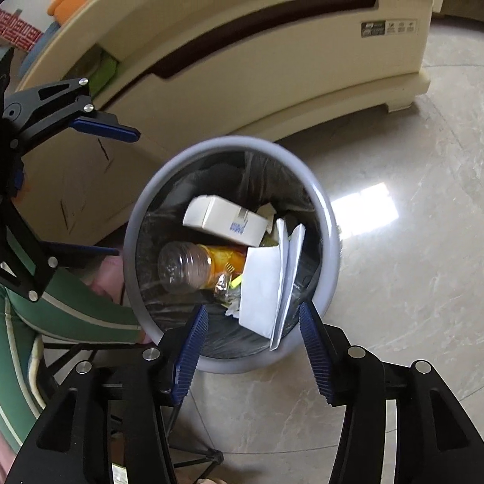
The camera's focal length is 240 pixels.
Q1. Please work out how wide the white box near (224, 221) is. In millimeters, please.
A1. approximately 43 millimeters

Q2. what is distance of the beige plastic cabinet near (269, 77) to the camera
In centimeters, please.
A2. approximately 27.0 centimeters

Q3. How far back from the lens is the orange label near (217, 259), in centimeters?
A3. approximately 29.4 centimeters

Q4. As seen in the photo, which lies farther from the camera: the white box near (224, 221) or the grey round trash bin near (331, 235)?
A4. the white box

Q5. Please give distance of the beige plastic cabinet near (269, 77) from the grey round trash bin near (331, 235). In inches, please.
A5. approximately 10.1 inches

